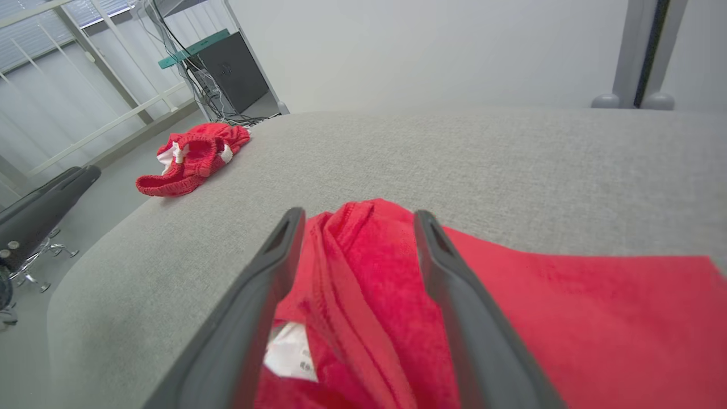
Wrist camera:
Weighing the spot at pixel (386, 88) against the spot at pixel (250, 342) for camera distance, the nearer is the spot at pixel (250, 342).
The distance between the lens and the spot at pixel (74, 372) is 22.3 centimetres.
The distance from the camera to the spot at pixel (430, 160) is 26.4 centimetres.
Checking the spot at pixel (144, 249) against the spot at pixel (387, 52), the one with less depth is the spot at pixel (144, 249).
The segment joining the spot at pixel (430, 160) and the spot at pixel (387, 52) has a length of 49.9 centimetres.
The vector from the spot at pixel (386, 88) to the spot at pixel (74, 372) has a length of 73.8 centimetres.
